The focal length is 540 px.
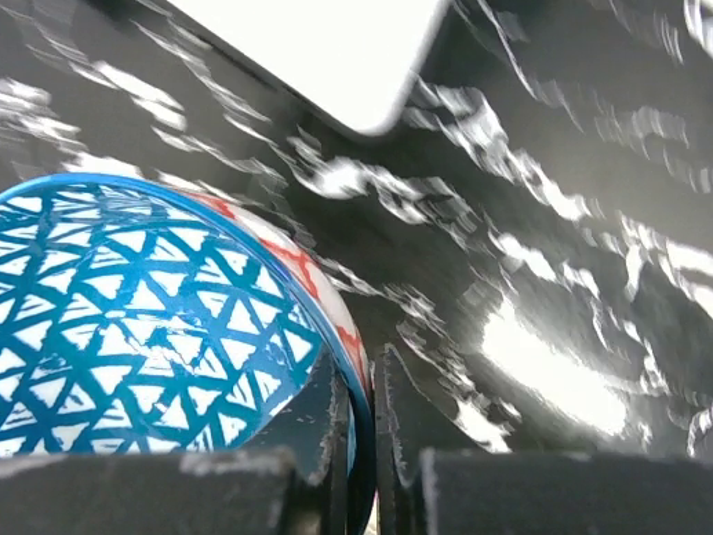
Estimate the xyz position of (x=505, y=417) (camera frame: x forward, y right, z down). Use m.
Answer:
(0.281, 0.079, 0.079)

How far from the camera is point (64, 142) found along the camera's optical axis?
1.080ft

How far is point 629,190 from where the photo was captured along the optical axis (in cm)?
26.9

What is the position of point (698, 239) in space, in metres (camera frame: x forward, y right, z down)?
(0.263, 0.170, -0.014)

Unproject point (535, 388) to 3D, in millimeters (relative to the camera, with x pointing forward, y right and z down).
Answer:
(278, 94, 63)

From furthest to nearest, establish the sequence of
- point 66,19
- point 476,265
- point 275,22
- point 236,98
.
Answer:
point 66,19
point 236,98
point 476,265
point 275,22

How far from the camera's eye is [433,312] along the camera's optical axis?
0.944 feet

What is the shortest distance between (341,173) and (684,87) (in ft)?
0.58

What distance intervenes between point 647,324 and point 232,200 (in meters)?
0.23

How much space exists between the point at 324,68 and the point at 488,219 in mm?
111

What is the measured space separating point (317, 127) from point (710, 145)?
0.20 meters

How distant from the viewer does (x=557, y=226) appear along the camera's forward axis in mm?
275

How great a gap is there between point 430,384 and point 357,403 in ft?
0.59

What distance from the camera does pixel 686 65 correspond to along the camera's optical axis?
0.864ft

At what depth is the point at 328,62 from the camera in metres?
0.25

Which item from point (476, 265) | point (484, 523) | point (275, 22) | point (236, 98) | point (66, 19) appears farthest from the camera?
point (66, 19)

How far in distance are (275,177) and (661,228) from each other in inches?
8.02

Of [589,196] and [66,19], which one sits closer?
[589,196]

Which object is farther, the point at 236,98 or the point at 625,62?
the point at 236,98

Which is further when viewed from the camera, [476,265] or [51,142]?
[51,142]

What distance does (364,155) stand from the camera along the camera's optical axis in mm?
294

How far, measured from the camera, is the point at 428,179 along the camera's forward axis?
288 mm

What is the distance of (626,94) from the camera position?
0.27 m
